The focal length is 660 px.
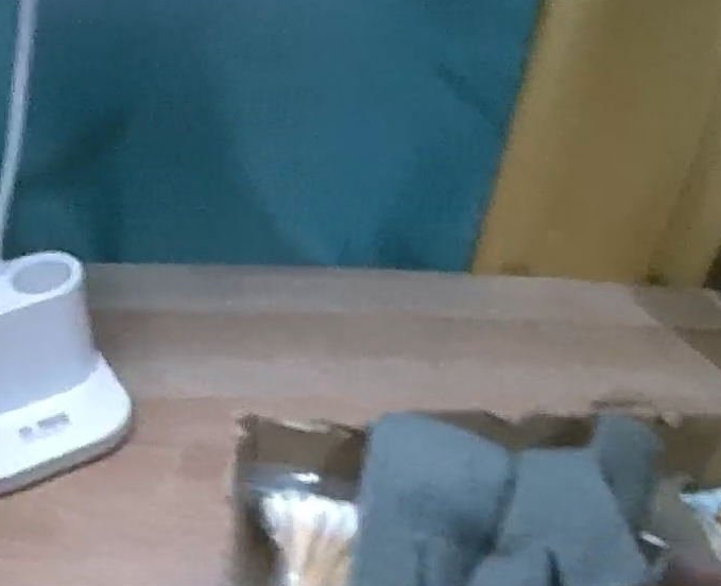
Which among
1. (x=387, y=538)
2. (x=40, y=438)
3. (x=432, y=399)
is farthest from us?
(x=432, y=399)

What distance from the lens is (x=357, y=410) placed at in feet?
1.168

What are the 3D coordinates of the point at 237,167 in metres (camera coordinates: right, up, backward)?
(-0.087, 0.091, -0.452)

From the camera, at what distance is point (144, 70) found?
0.401m

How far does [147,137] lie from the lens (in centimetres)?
42.9

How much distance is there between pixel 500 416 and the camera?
0.248m

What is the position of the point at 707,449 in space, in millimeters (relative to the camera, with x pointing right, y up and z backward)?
(163, -69, -269)

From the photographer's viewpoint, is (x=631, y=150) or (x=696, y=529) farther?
(x=631, y=150)

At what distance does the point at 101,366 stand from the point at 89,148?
0.172m

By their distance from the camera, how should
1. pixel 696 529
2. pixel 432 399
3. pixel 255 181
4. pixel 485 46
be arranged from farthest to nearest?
pixel 255 181, pixel 485 46, pixel 432 399, pixel 696 529

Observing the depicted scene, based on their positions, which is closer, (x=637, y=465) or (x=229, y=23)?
(x=637, y=465)

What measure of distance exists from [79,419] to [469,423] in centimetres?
19.5

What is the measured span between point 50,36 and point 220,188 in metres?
0.169

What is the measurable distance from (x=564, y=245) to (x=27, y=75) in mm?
413

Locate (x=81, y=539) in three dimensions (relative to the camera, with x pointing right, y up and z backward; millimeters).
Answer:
(-127, -102, -254)

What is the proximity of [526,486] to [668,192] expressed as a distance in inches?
14.63

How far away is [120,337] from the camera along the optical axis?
0.396m

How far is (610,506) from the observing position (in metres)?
0.195

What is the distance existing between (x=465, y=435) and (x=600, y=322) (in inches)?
11.56

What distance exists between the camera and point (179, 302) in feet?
1.447

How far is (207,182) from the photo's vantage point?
0.455m

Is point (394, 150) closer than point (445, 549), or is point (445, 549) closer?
point (445, 549)

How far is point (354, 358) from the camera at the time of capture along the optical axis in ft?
1.318
